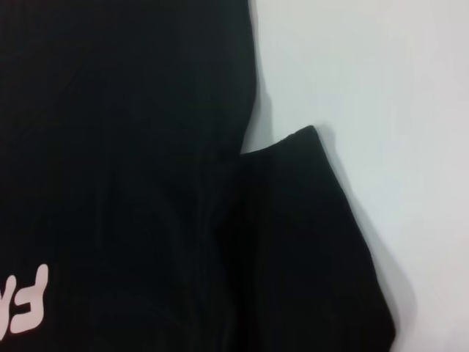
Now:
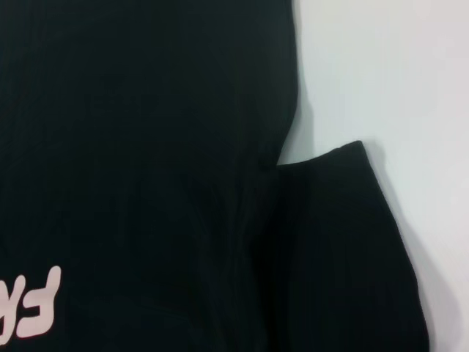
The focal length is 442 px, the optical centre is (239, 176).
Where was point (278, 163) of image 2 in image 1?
[241, 152]
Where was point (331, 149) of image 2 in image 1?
[287, 136]
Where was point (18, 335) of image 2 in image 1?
[12, 331]
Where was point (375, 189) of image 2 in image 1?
[327, 170]
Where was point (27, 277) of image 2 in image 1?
[17, 277]
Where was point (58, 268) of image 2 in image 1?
[45, 265]
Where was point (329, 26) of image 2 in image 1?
[282, 19]
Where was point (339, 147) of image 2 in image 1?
[294, 132]
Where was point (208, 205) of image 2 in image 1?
[179, 196]
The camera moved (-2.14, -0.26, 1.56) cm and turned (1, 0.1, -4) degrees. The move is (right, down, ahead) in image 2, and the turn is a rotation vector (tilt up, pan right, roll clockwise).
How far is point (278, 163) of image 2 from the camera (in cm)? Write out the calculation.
Same point in image 1: (241, 152)
Lens distortion: small
Corrected for the turn = (241, 152) rotated by (-1, -0.1, 4) degrees = (242, 160)
Disparity in x = 242 − 278 = -36 px
Pixels from centre = 242 − 239 = 3 px
Depth = (focal length × move right − pixels from centre × move ahead) / disparity = (442 × (-2.14) − 3 × 1.56) / (-36) = (-945.88 − 4.68) / (-36) = -950.56 / (-36) = 26.4 cm
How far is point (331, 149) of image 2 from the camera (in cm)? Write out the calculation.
Same point in image 1: (287, 136)
Lens distortion: small
Corrected for the turn = (287, 136) rotated by (-1, -0.1, 4) degrees = (289, 147)
Disparity in x = 289 − 331 = -42 px
Pixels from centre = 289 − 239 = 50 px
Depth = (focal length × move right − pixels from centre × move ahead) / disparity = (442 × (-2.14) − 50 × 1.56) / (-42) = (-945.88 − 78) / (-42) = -1023.88 / (-42) = 24.4 cm
